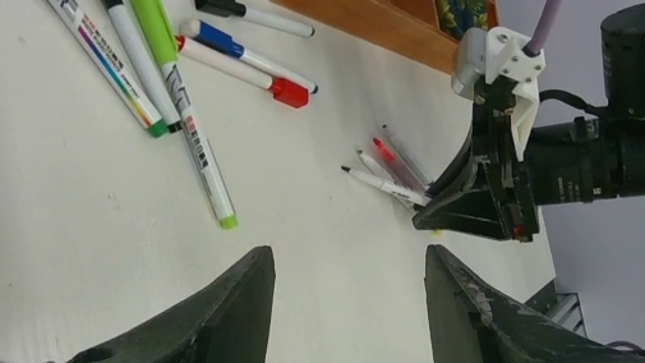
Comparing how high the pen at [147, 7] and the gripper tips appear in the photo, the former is higher.
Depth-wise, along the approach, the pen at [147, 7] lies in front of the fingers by 7 in.
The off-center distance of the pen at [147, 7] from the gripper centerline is 4 in to the left.
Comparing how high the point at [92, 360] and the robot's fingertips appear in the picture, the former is lower.
